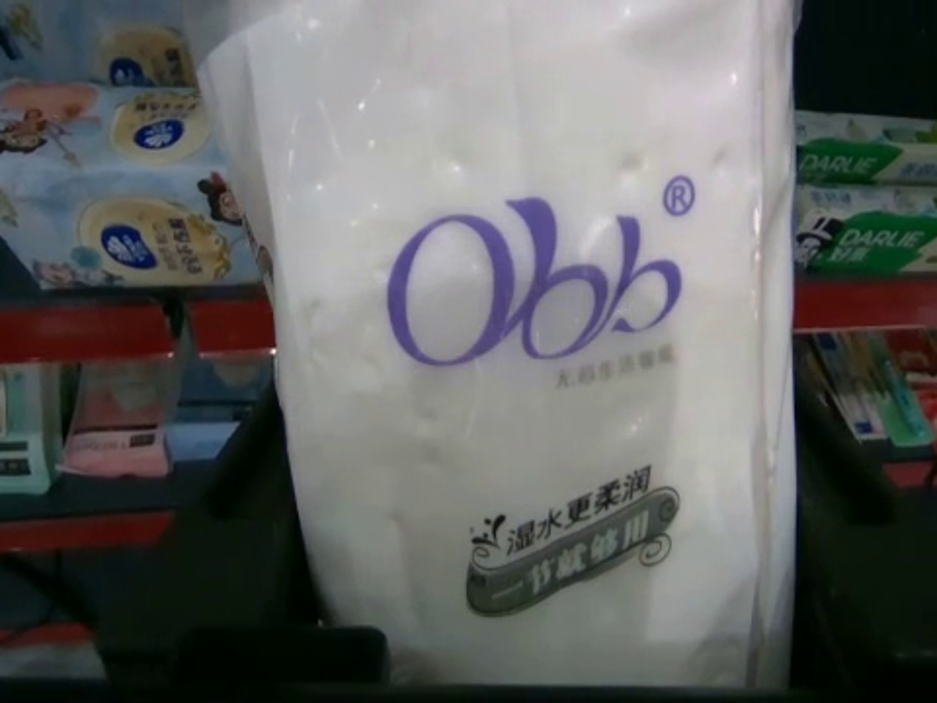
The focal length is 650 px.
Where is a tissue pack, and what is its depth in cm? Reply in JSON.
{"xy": [82, 163], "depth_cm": 32.9}
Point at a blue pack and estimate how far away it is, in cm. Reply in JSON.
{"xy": [110, 41], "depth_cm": 42.3}
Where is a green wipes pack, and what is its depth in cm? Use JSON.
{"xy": [873, 231], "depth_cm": 44.3}
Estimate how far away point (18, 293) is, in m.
0.404
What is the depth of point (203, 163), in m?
0.333
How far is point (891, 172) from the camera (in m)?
0.495
